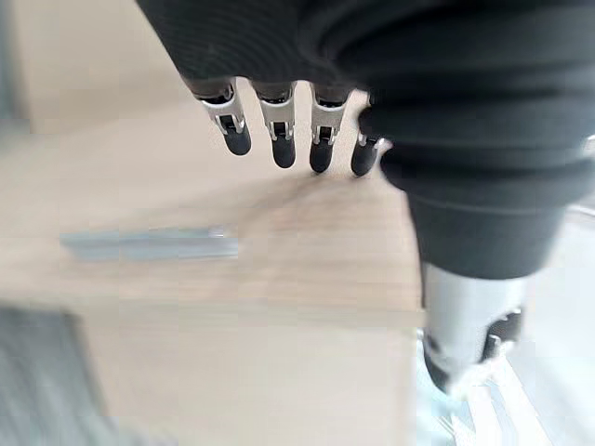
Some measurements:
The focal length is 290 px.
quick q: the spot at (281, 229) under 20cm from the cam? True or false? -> True
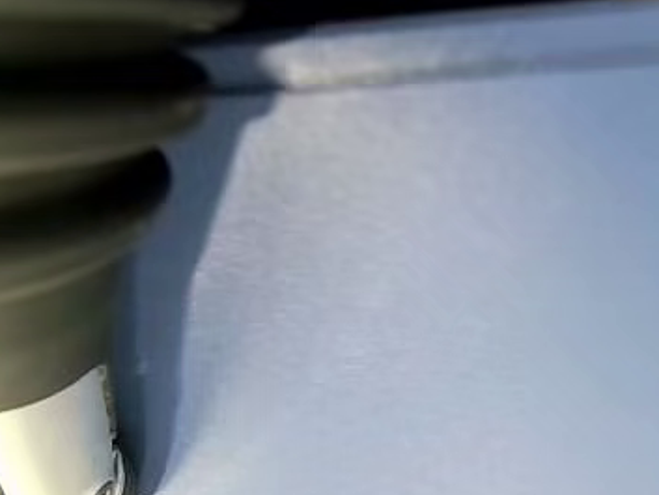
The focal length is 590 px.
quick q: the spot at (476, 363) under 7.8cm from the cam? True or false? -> False
